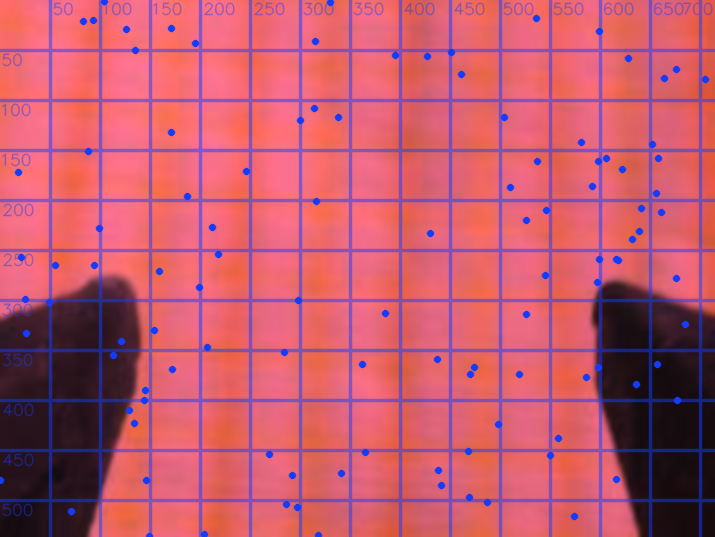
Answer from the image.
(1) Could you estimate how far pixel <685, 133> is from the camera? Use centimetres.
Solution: Pixel <685, 133> sits about 28.1 centimetres away.
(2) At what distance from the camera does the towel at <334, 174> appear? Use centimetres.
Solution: 26.8 centimetres from the camera.
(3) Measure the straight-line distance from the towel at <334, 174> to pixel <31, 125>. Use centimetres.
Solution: They're about 5.0 centimetres apart.
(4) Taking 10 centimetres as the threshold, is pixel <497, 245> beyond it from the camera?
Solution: Yes.
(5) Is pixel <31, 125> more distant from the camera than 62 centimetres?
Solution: No.
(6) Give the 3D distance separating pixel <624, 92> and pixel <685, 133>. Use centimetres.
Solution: Looks like 1.3 centimetres.
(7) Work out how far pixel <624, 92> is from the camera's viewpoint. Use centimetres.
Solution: That's 28.2 centimetres.
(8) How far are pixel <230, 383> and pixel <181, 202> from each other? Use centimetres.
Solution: The distance is about 3.1 centimetres.
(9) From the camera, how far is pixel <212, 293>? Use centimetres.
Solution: Its depth is about 25.6 centimetres.
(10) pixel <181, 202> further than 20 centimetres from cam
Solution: Yes.
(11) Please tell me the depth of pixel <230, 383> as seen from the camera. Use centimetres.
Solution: Around 25.2 centimetres.
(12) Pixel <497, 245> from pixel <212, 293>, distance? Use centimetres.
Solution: Close to 4.8 centimetres.
